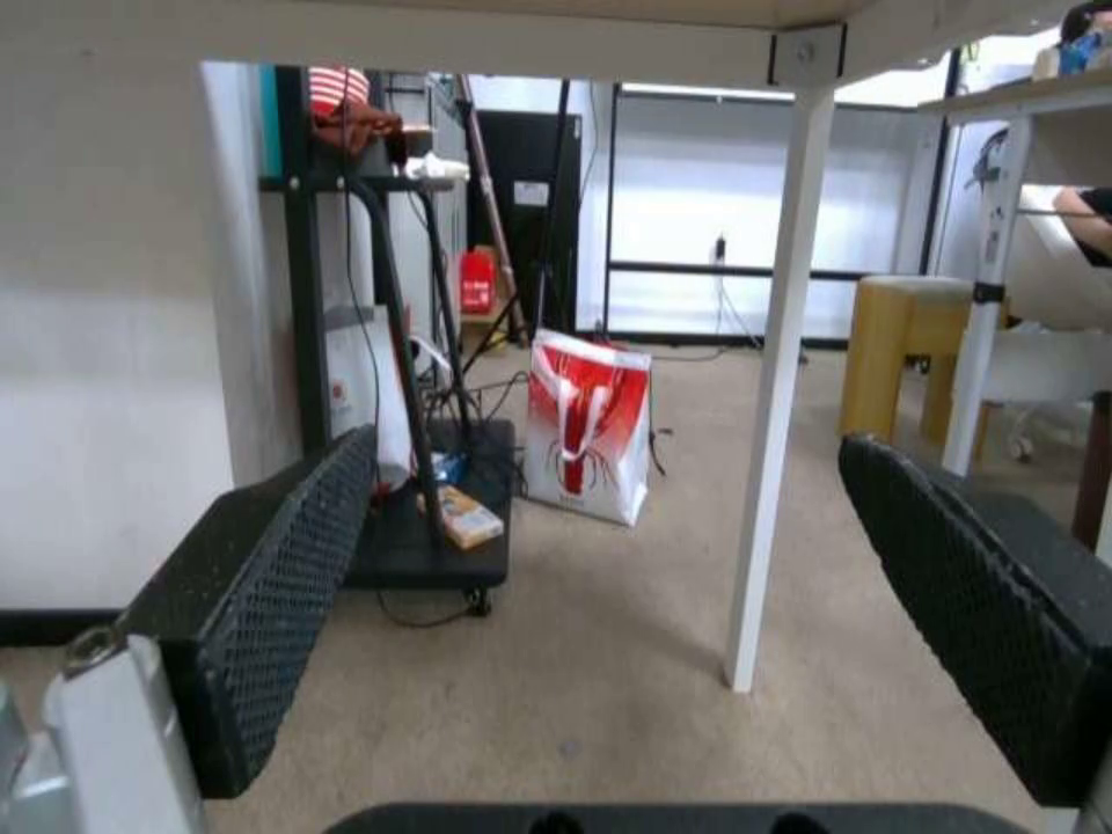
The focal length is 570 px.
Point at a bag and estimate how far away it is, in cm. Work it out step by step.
Position in the image: (589, 389)
Edge pixels: (528, 424), (648, 432)
Apparent size = √((648 − 528)² + (432 − 424)²) = 120 px
Real size ≈ 29.5 cm
Depth = focal length × real size / apparent size = 570 × 29.5 / 120 = 140.1 cm
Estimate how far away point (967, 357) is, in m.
1.27
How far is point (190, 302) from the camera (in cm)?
82.8
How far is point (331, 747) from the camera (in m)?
0.80
